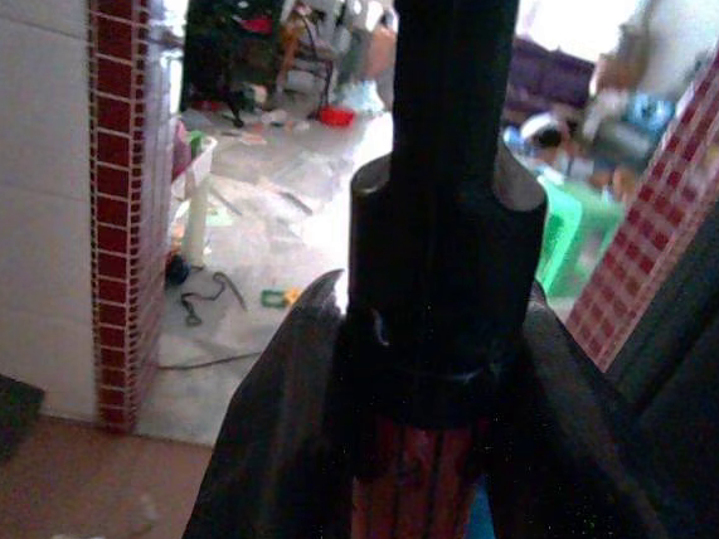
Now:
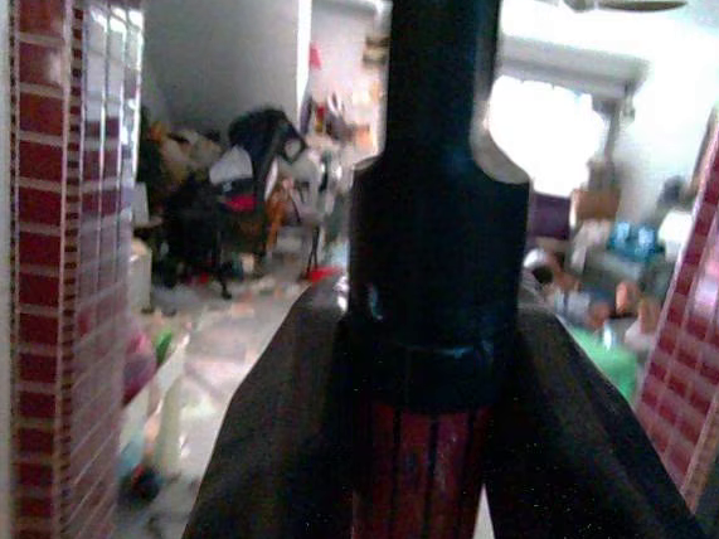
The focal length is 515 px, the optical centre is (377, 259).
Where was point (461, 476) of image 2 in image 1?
on the gripper
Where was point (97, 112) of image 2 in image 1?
out of view
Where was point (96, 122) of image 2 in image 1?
out of view
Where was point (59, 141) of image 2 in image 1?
out of view
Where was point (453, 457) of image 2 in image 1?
on the gripper
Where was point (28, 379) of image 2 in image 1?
[101, 126]
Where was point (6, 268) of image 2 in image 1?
[80, 14]
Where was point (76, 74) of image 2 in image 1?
out of view
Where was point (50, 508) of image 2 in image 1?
[121, 242]
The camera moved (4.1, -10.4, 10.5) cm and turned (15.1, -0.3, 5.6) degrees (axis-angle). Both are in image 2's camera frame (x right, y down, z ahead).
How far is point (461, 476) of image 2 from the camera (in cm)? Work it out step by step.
In image 1: it moves with the camera, so can't triangulate
Depth ≈ 7.2 cm
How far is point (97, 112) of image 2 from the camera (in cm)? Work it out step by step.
In image 1: out of view, so can't triangulate
Depth ≈ 60.5 cm
